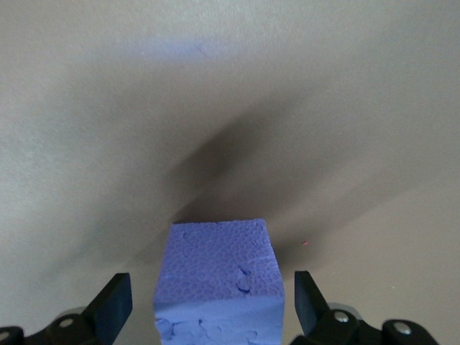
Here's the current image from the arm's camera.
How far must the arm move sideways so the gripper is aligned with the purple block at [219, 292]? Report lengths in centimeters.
0.5 centimetres right
